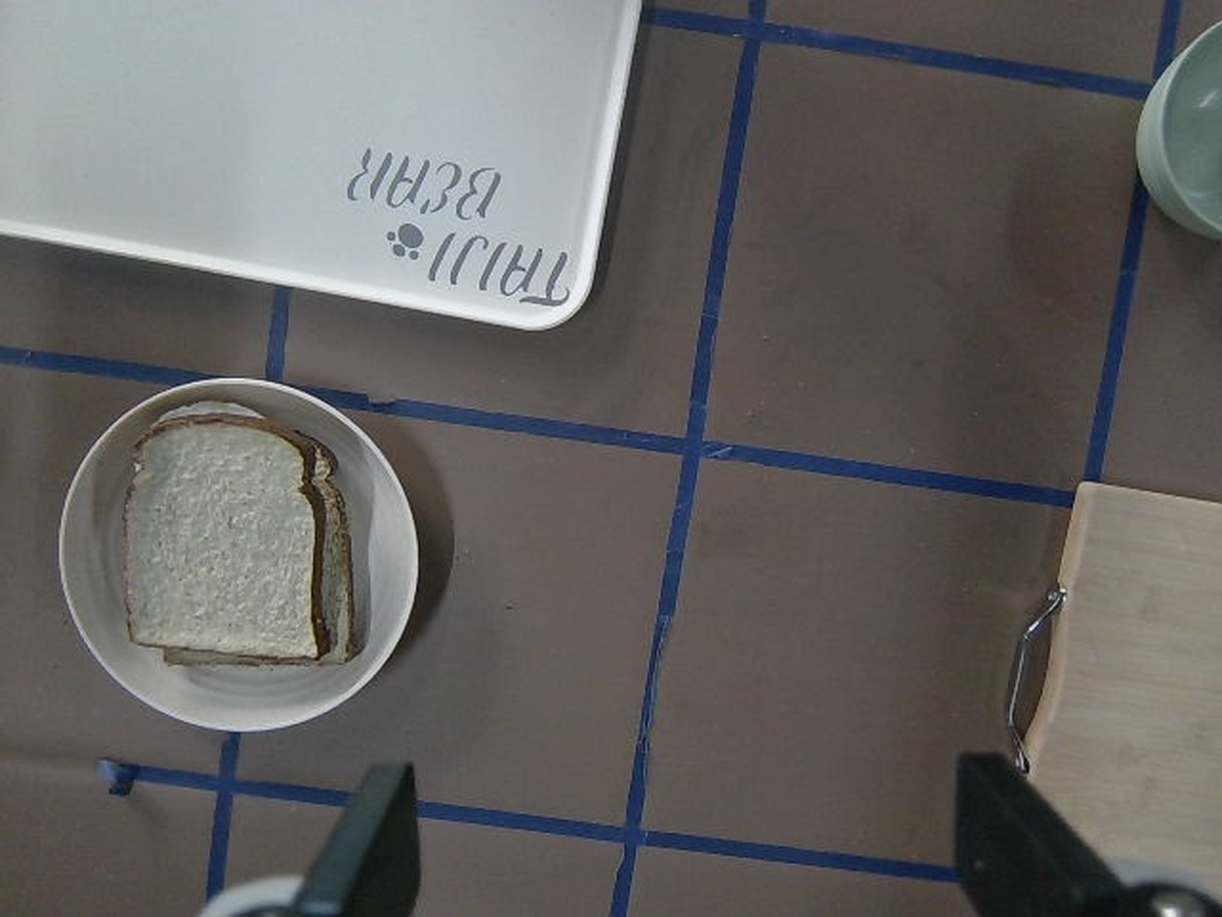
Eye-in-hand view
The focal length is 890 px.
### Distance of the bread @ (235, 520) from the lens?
Approximately 46.9 cm.

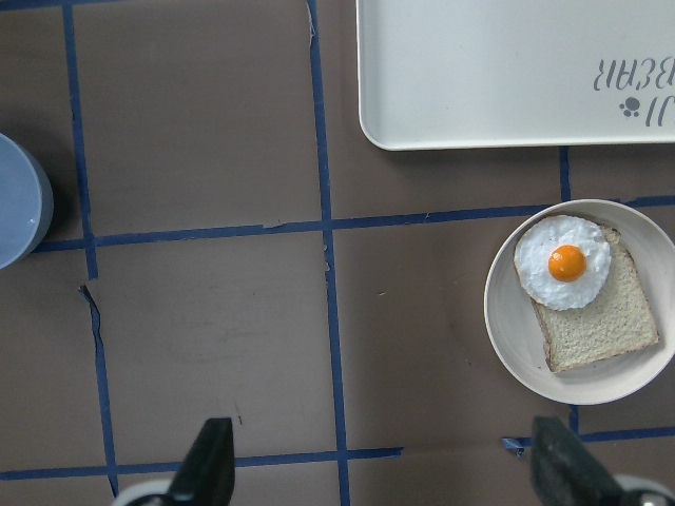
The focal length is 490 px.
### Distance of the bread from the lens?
Approximately 47.4 cm.

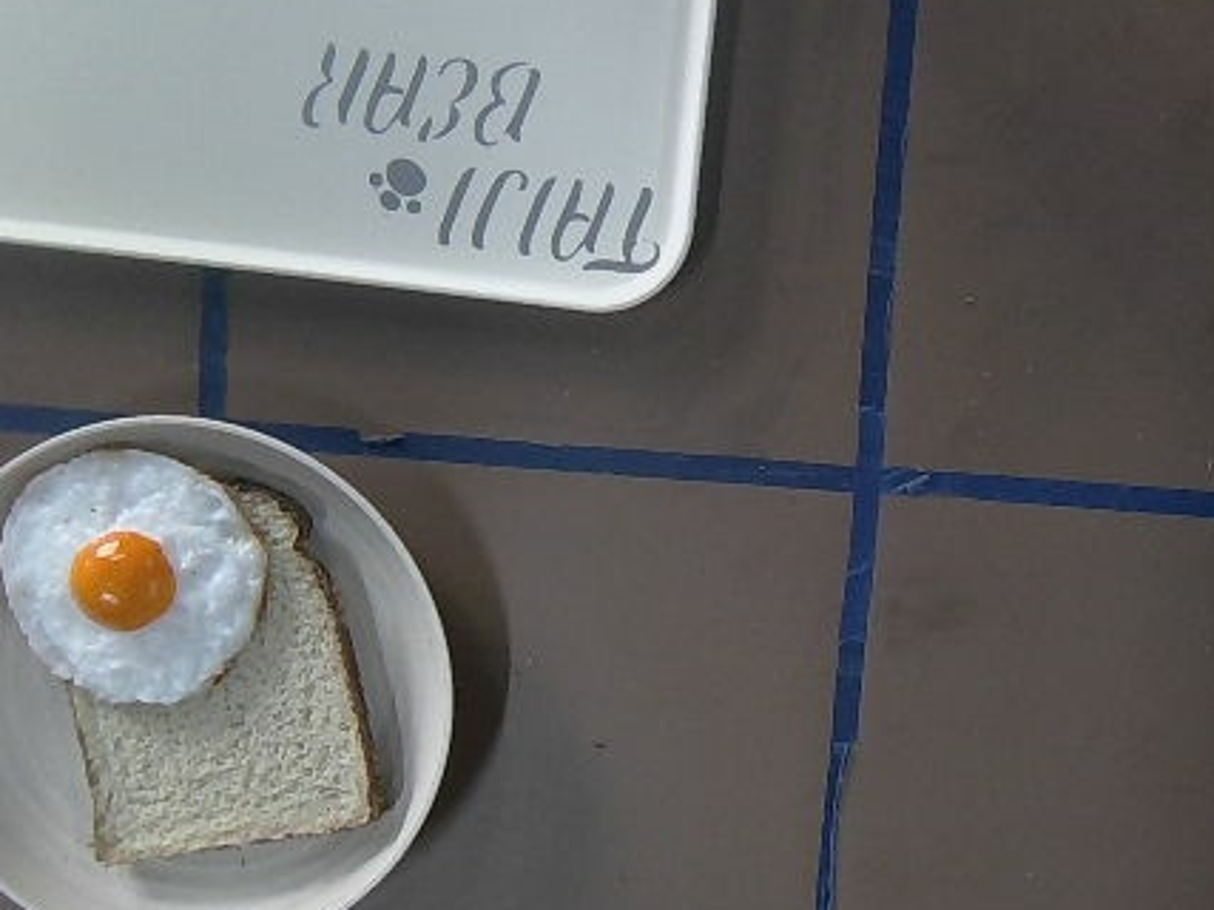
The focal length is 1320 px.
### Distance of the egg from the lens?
Approximately 45.6 cm.

